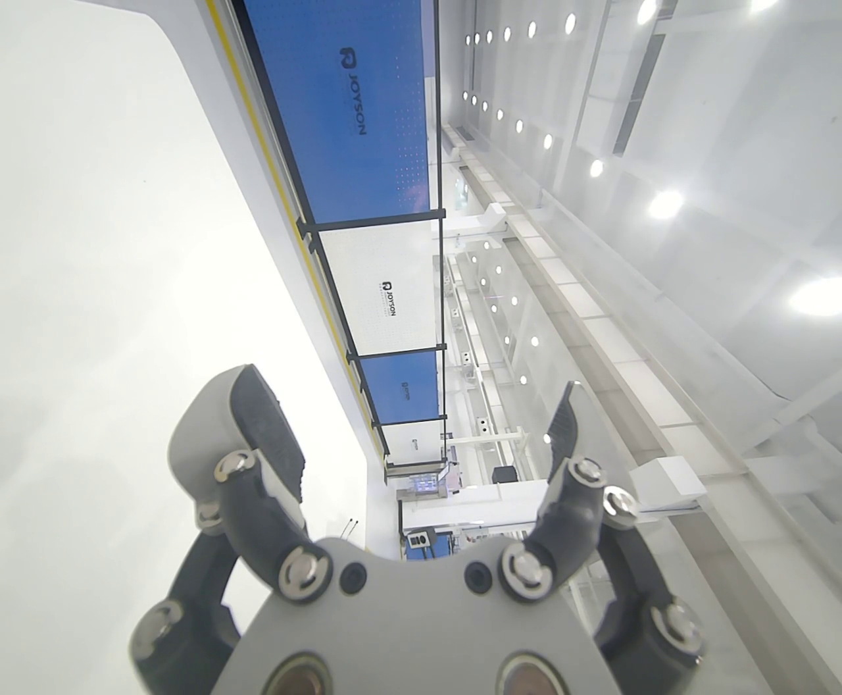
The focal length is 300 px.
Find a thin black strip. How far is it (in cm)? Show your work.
Location: (428, 216)
Edges: (302, 229), (445, 212)
Apparent size = sqrt((445 - 302)^2 + (229 - 212)^2) = 144 px
True size: about 101.0 cm
Distance = focal length * true size / apparent size = 300 * 101.0 / 144 = 210.4 cm
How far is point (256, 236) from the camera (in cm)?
41.3
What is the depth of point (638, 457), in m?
3.205
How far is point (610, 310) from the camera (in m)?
3.535
